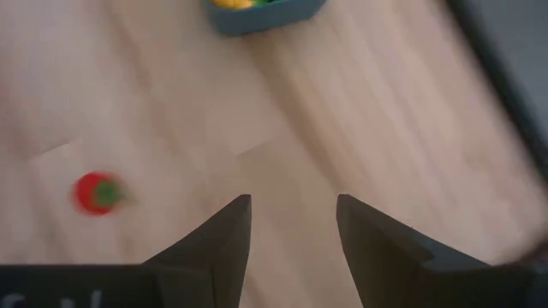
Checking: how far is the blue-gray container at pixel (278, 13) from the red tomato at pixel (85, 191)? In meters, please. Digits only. 0.250
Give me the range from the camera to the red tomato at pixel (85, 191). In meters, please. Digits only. 0.234
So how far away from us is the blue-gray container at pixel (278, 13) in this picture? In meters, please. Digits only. 0.288
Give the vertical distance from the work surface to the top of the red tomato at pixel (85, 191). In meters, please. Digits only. 0.039
